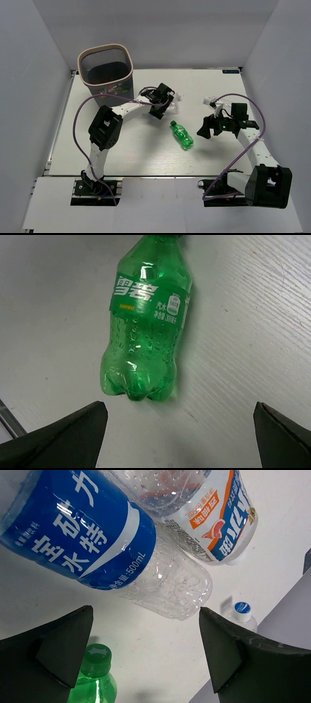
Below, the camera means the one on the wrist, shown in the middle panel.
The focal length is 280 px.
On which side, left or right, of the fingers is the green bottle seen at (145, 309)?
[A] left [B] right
[A]
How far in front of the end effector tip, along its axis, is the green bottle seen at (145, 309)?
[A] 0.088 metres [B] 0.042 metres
[A]
